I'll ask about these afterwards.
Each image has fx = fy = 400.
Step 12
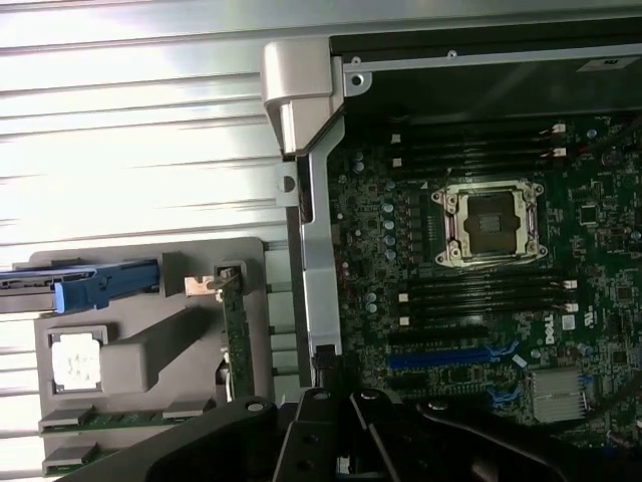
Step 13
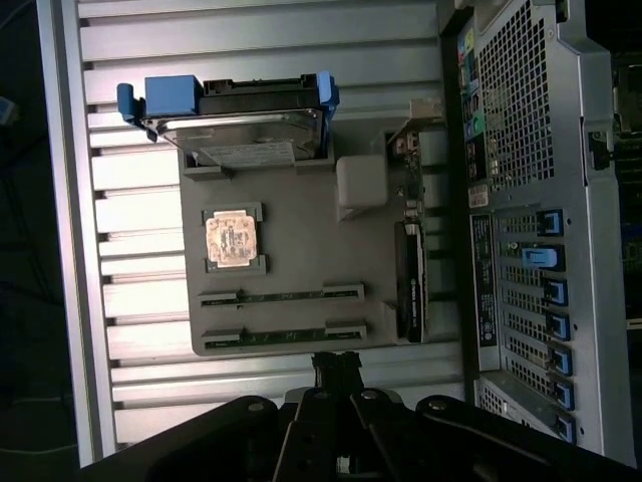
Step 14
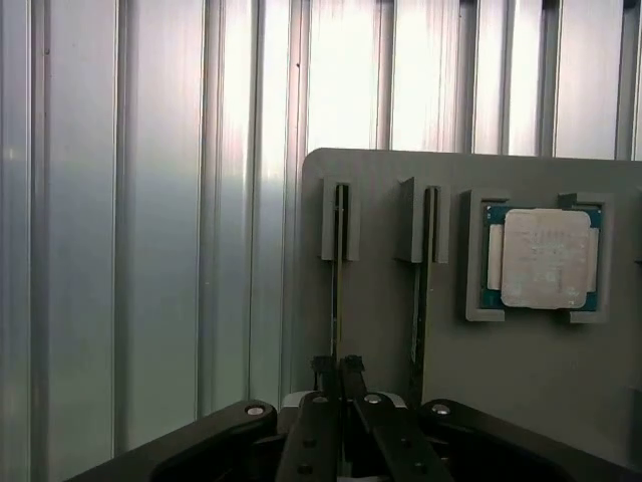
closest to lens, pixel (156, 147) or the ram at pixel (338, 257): ram at pixel (338, 257)
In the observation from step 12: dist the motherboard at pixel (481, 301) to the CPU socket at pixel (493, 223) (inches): 2.8
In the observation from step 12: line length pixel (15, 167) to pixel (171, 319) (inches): 8.8
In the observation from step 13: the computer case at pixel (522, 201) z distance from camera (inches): 10.4
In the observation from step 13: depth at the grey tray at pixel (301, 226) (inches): 14.2
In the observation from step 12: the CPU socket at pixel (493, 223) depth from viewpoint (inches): 13.9
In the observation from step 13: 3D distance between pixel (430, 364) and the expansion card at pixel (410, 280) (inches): 4.9
